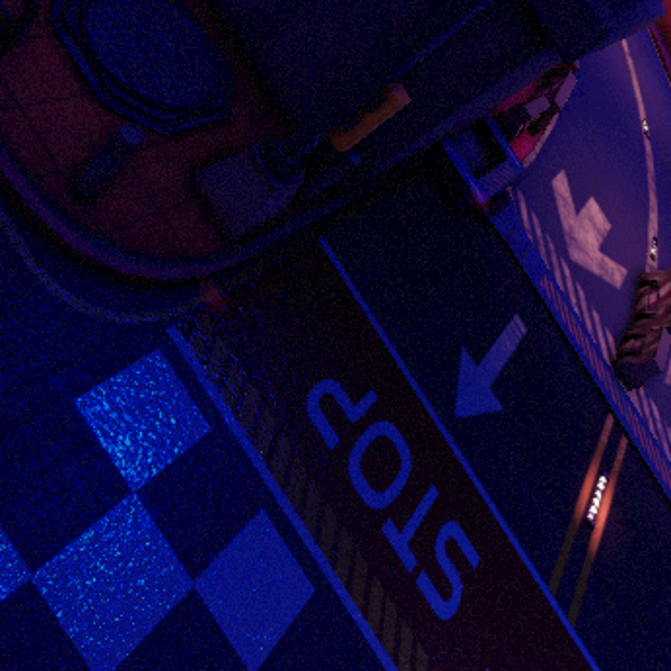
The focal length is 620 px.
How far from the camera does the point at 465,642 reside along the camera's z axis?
746cm

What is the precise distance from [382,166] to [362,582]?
4.78m

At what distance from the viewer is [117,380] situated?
5.70m

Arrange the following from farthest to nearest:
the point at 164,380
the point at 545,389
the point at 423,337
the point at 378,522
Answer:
the point at 545,389 → the point at 423,337 → the point at 378,522 → the point at 164,380

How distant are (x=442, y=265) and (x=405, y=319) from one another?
5.10 feet

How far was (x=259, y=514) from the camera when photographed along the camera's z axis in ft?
20.5

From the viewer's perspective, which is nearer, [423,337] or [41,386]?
[41,386]

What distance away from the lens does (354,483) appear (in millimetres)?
7120

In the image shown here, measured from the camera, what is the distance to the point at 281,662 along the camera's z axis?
5946mm

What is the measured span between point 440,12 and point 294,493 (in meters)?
4.72

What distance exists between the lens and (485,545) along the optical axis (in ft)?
26.9

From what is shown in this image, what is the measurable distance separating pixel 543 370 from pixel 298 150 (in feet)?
21.2

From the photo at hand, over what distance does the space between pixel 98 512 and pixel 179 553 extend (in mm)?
787

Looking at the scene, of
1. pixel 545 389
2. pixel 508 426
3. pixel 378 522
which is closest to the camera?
pixel 378 522

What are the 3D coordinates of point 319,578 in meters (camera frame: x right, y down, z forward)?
(-0.13, 2.28, 6.46)

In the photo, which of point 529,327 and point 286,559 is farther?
point 529,327

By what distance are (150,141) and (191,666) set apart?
4822 millimetres

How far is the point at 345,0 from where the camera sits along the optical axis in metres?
6.75

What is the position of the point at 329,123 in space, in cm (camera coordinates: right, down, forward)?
(-5, -206, 575)

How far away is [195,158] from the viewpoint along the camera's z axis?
268 inches

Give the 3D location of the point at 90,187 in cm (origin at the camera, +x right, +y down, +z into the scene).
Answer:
(-219, -135, 554)

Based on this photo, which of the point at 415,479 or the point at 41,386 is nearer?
the point at 41,386

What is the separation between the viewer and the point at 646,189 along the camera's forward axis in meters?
18.8
